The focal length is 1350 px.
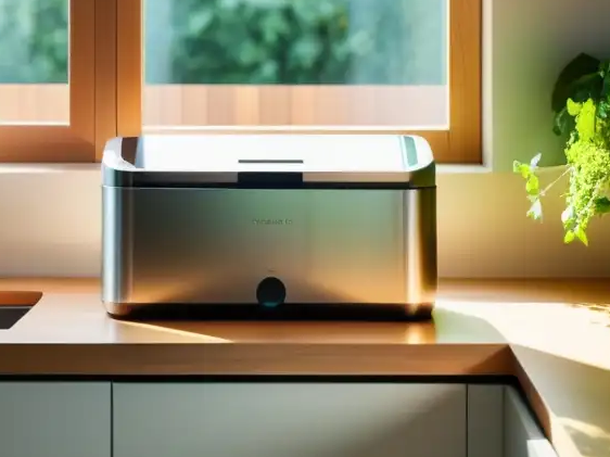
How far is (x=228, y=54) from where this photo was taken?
2403 millimetres

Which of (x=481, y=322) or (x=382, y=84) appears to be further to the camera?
(x=382, y=84)

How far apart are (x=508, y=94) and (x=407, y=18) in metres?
0.25

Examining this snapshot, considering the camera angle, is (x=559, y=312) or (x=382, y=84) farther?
(x=382, y=84)

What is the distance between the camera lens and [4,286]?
2173 millimetres

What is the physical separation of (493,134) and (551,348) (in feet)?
2.26

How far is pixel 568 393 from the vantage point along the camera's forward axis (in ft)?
4.63

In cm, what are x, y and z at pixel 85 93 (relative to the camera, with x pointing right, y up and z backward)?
(-38, 23, -238)

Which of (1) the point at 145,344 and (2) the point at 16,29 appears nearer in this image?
(1) the point at 145,344

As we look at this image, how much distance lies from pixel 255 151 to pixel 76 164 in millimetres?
566

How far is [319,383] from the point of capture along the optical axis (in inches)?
66.4

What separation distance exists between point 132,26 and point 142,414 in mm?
893

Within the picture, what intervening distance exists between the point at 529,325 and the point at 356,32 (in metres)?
0.79

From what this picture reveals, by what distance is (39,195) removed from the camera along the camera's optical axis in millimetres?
2298

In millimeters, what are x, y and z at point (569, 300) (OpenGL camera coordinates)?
(401, -109, -2034)

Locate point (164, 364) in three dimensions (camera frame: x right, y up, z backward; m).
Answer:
(-0.17, -0.17, -1.68)

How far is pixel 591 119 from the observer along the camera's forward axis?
1.92 m

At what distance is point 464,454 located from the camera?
1675 millimetres

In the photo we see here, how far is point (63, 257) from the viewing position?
230 centimetres

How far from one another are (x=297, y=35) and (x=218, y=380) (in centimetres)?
88

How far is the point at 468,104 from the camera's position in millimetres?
2358
